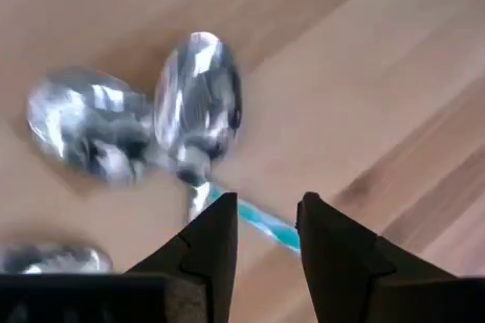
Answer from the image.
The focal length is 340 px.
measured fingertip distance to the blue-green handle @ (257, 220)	0.079 m
